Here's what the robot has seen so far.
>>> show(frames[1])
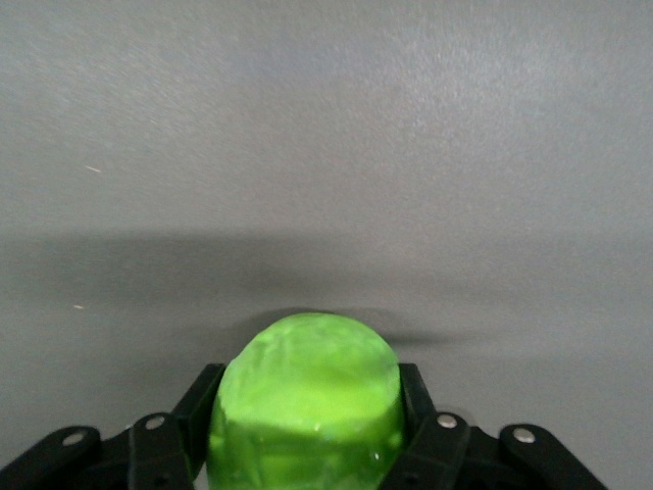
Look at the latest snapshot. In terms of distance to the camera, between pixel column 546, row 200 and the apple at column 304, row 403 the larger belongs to pixel column 546, row 200.
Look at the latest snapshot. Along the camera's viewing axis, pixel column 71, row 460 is 0.10 m out.
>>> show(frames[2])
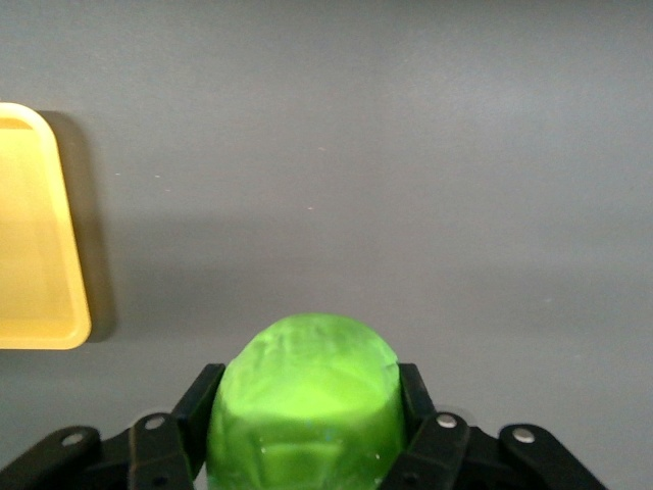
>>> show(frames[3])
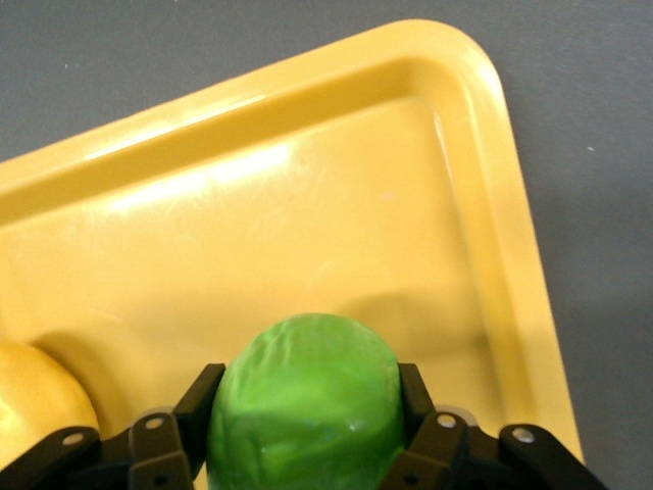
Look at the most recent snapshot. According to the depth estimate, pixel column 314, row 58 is 0.17 m from the camera.
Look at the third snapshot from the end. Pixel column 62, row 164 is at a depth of 0.17 m.
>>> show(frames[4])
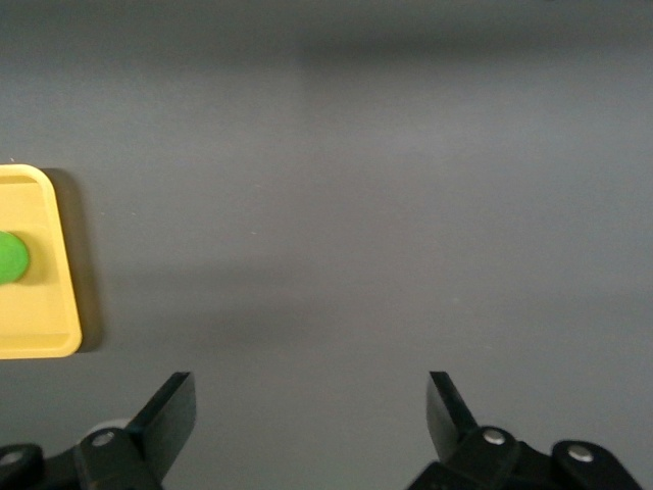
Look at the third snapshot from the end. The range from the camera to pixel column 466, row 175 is 0.41 m.
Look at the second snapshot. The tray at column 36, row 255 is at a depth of 0.44 m.
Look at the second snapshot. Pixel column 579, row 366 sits 0.48 m from the camera.
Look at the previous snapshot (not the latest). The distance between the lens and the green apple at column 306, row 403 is 0.12 m.
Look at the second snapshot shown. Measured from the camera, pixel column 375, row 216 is 0.43 m away.
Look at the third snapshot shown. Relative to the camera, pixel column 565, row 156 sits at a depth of 0.19 m.
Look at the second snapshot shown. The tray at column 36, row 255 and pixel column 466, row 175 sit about 0.48 m from each other.
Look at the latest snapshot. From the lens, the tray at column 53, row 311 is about 0.56 m away.
